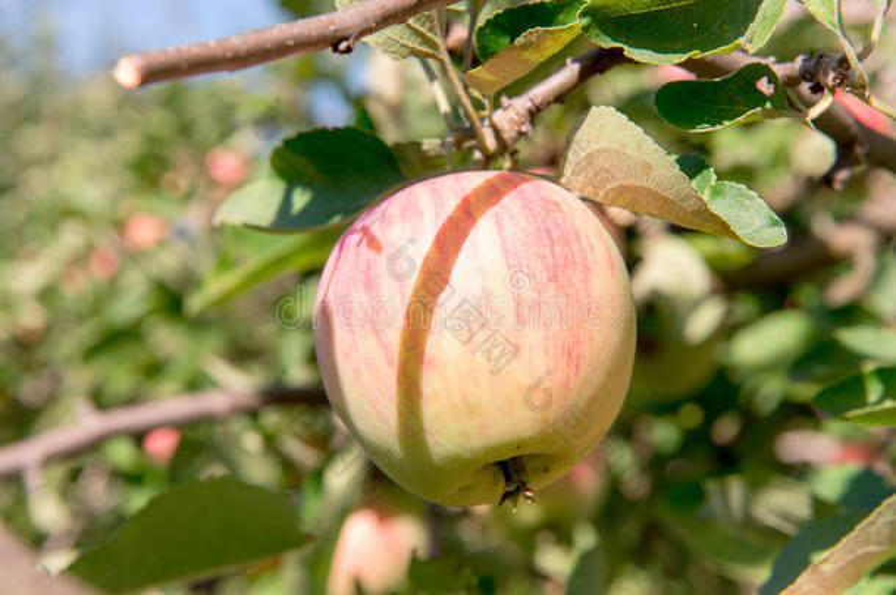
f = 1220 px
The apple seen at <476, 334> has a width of 7.3 cm.
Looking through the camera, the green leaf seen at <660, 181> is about 25.5 cm away.
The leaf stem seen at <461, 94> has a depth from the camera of 28.9 cm.
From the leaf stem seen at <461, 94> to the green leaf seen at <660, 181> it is 5.8 cm.
